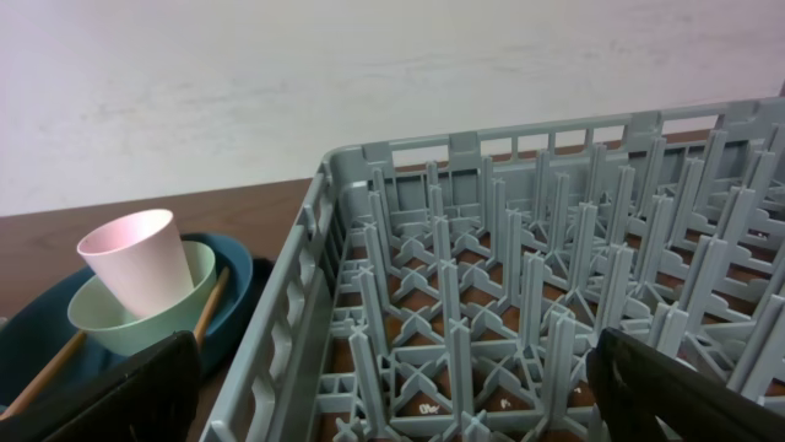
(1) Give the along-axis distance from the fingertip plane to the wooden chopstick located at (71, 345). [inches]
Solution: ~6.4 inches.
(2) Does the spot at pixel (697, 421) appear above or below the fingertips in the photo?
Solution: Below.
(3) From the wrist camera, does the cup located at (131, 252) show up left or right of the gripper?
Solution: Left.
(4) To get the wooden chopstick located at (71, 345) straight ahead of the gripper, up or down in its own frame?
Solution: Down.
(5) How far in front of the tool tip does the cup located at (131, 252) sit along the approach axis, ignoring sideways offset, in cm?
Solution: ~20.0 centimetres.
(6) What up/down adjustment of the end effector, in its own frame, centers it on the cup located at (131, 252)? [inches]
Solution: Down: 3.2 inches.
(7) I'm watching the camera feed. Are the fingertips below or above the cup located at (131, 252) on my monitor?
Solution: Below.
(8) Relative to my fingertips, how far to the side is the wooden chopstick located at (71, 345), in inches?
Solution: Left: 9.7 inches.
